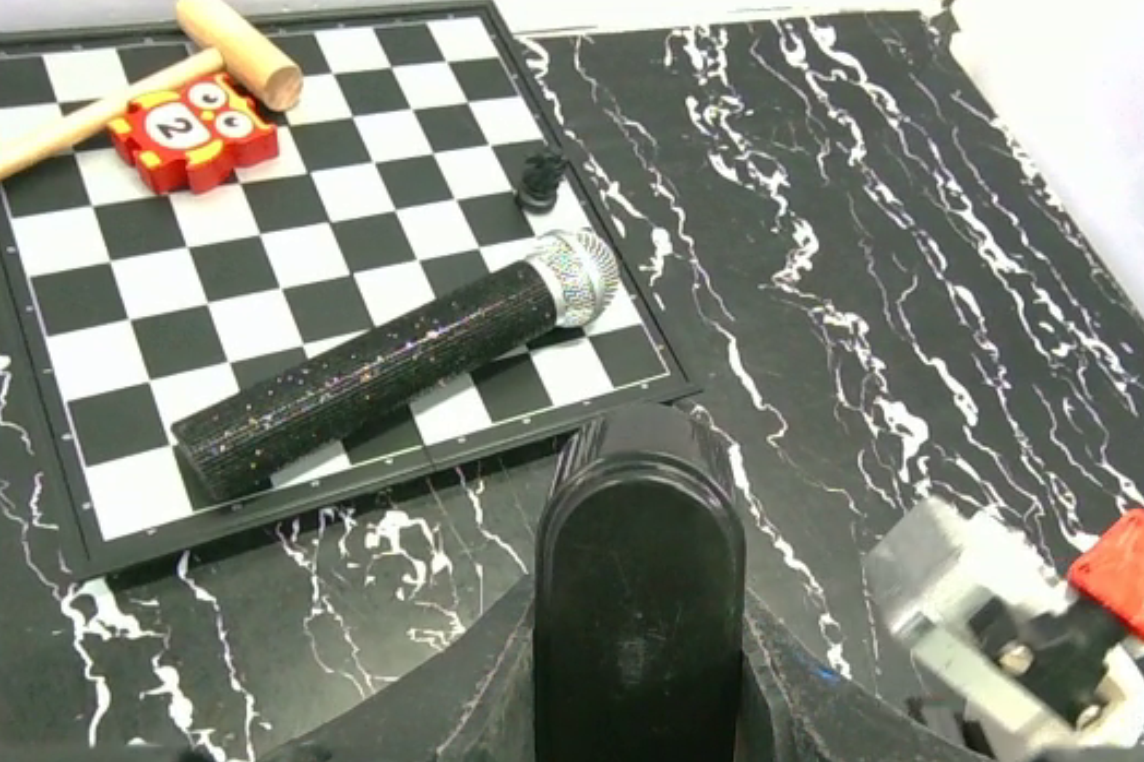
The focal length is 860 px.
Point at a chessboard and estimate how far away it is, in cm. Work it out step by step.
Location: (145, 304)
Edge pixels: (11, 353), (578, 176)
Apparent span = √((578 − 11)² + (353 − 176)²) = 594 px
True span ≈ 31.1 cm
Depth = focal length × true span / apparent span = 860 × 31.1 / 594 = 45.0 cm
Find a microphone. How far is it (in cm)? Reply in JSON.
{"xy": [236, 442], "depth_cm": 36.3}
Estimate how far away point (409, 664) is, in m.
0.40
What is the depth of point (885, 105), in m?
0.67
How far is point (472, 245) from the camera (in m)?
0.48
